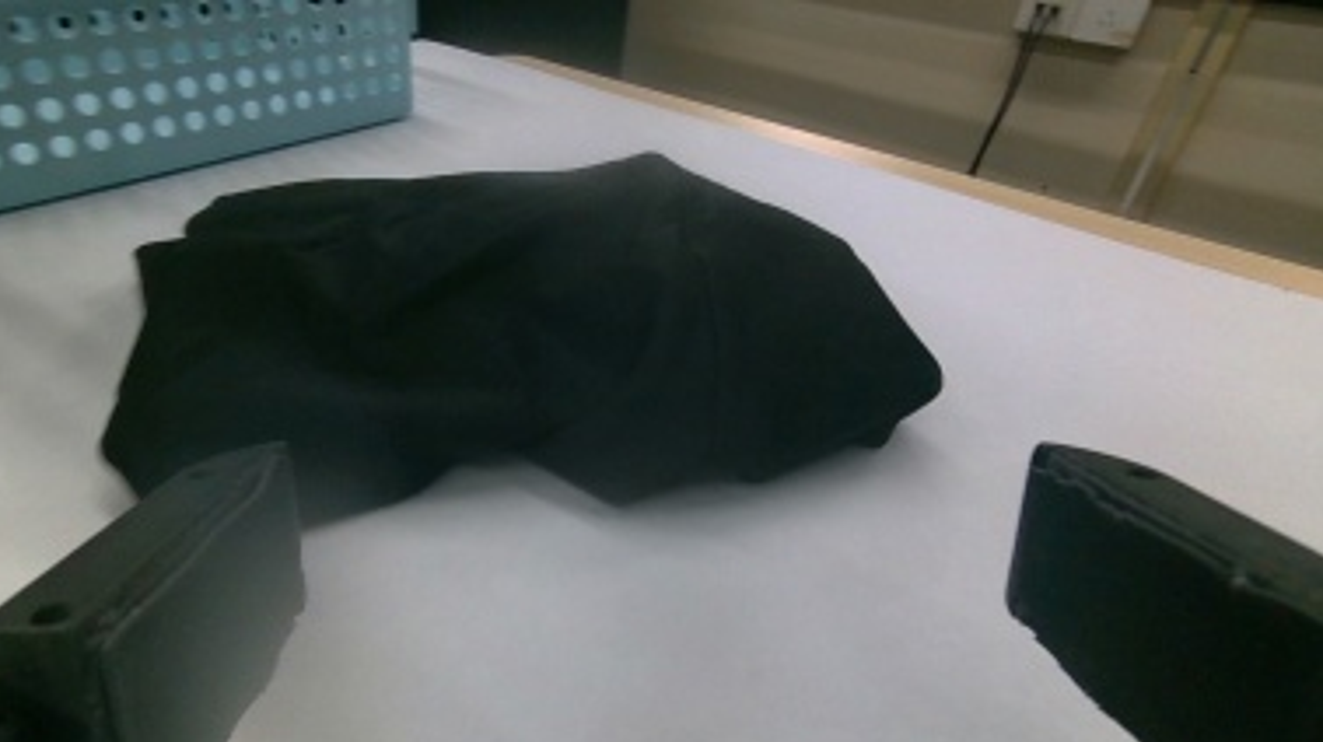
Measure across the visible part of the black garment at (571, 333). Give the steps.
True size ≈ 21.7 cm
Opposite edges: (127, 370), (891, 307)
Size in the image = √((891 − 127)² + (370 − 307)²) = 767 px
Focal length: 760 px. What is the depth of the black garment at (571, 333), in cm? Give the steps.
Depth = focal length × true size ÷ size in the image = 760 × 21.7 ÷ 767 = 21.5 cm
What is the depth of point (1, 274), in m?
0.292
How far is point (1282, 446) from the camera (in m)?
0.235
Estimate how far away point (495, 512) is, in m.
0.202
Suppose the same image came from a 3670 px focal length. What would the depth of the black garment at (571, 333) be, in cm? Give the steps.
Depth = focal length × true size ÷ size in the image = 3670 × 21.7 ÷ 767 = 103.8 cm
